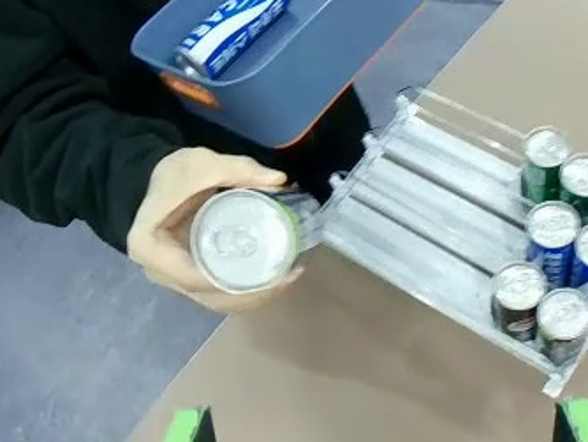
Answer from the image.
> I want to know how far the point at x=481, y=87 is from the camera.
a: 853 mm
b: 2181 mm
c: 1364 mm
a
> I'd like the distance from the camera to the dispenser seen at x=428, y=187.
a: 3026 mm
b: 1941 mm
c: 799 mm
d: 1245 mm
c
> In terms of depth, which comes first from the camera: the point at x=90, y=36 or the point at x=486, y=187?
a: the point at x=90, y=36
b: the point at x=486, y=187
a
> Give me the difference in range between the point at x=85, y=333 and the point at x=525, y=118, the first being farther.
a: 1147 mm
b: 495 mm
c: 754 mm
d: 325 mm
a
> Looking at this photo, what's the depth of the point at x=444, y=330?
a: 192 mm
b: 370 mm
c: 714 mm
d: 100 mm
c
